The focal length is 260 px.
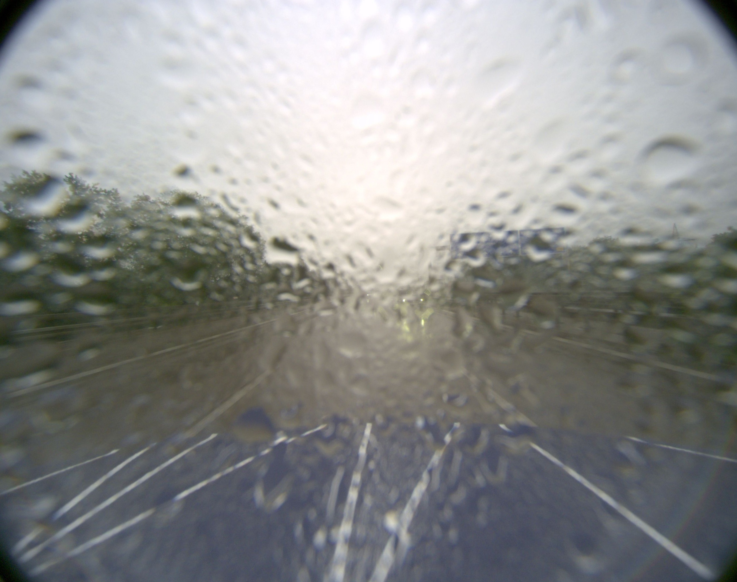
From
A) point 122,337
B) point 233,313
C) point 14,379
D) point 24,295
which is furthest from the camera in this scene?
point 24,295

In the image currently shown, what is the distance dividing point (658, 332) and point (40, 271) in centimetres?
5216

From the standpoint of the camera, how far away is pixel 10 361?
711 centimetres

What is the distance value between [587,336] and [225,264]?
4286 cm

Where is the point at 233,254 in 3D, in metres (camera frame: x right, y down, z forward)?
(-20.53, -5.96, 38.83)

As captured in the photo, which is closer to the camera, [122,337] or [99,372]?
[99,372]

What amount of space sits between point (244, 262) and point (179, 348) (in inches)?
1624

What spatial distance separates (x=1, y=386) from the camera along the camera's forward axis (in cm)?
523

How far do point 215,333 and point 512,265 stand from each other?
83.0 metres

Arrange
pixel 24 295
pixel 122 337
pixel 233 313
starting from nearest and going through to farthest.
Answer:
1. pixel 122 337
2. pixel 233 313
3. pixel 24 295

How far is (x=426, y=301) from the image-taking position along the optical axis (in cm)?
3031

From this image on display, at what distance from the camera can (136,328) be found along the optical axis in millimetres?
10692

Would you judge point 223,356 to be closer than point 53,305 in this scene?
Yes

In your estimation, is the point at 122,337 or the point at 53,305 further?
the point at 53,305

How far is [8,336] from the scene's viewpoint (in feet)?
25.6

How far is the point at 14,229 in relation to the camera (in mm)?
32339

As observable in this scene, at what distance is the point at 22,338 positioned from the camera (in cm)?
727

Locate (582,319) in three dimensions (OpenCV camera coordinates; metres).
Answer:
(6.62, 0.80, 8.06)

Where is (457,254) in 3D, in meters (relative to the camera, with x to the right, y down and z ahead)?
(12.71, -5.70, 37.68)

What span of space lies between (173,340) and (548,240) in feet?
145

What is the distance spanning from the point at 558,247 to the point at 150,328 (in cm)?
4594

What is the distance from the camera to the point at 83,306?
1242 inches

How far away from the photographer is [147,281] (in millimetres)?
36971
